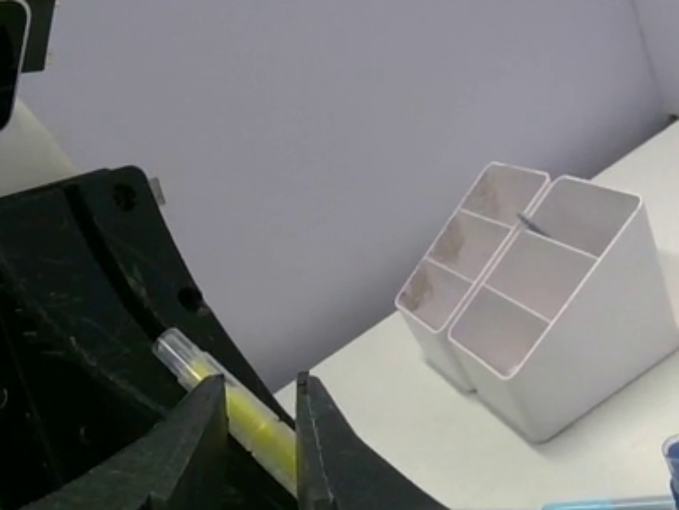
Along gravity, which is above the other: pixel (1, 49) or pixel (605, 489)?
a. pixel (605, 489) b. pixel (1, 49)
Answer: b.
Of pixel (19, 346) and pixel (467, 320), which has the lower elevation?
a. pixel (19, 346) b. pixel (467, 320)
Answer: b.
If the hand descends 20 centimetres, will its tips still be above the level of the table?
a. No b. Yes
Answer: b.
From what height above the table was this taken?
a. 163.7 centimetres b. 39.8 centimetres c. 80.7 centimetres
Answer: b.
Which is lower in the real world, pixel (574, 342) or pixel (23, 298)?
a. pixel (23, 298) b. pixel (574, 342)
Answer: b.
